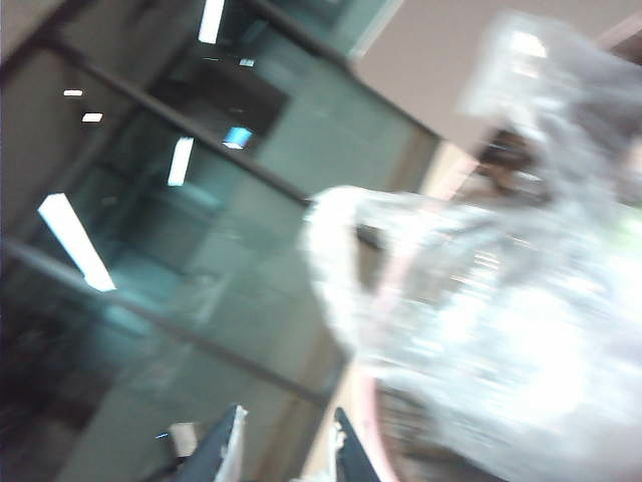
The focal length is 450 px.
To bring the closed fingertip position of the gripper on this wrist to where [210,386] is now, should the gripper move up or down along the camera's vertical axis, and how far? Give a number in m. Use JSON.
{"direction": "down", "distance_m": 0.791}

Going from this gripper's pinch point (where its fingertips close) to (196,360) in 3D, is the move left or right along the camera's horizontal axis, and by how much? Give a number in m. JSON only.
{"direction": "left", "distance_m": 0.731}

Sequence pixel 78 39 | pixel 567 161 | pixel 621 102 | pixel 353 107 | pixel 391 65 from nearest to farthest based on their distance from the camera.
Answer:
pixel 567 161 < pixel 621 102 < pixel 391 65 < pixel 78 39 < pixel 353 107

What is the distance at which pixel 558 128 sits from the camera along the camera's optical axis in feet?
0.589

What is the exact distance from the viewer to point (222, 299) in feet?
8.873

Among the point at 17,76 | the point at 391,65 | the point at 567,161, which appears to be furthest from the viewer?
the point at 17,76

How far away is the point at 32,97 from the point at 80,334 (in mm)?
1324

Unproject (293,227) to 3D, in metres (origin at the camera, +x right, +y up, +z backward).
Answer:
(-0.216, 0.078, -2.945)

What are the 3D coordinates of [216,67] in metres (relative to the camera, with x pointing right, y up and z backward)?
(-0.743, 1.152, -3.076)

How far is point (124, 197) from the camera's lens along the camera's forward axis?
2797mm

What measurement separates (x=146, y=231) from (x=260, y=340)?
936mm

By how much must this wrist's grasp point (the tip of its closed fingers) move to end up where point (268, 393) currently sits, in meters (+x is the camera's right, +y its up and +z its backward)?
(-0.333, -0.861, -2.578)

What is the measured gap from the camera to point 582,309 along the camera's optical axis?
16.0 cm

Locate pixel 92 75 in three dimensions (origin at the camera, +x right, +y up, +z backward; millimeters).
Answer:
(-1427, 997, -2796)

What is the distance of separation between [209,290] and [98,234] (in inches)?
28.74

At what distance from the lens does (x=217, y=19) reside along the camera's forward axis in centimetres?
312.6

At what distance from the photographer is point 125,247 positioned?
268.7 centimetres

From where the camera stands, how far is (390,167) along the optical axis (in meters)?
3.263

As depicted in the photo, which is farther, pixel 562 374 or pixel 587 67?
pixel 587 67

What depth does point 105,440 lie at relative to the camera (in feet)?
7.803

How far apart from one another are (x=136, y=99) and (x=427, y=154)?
6.618 feet

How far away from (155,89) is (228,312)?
59.36 inches

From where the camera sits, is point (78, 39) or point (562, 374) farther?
point (78, 39)

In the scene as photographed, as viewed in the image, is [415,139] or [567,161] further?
[415,139]

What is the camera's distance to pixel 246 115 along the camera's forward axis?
10.009 ft

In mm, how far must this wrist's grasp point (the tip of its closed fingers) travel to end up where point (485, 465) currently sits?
94

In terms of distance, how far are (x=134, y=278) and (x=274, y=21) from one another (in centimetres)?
199.6
